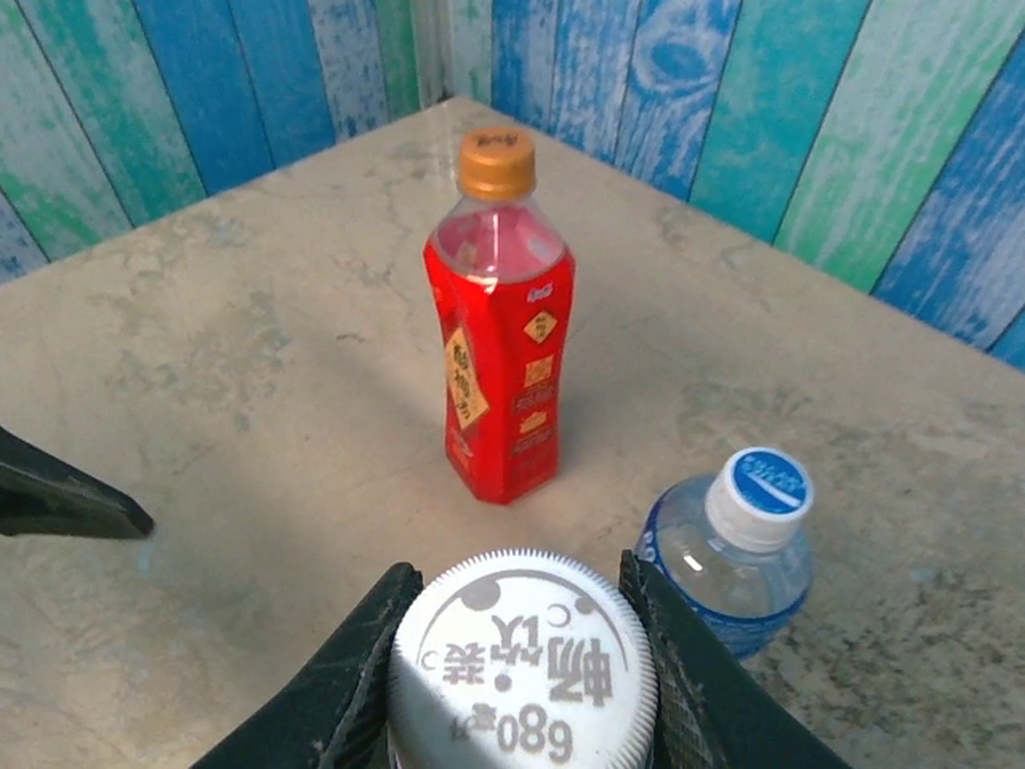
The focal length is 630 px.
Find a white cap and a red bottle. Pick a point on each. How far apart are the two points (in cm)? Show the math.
White cap: at (759, 497), depth ≈ 20.3 cm
Red bottle: at (500, 263), depth ≈ 25.6 cm
Gap across the image ≈ 12.1 cm
Depth gap = 25.6 - 20.3 = 5.3 cm
Distance = √(gap across the image² + depth gap²) = √(12.1² + 5.3²) = 13.2 cm
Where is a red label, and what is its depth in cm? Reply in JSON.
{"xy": [503, 329], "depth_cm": 27.0}
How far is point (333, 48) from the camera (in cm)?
68.1
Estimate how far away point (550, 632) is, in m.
0.068
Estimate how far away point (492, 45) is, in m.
0.707
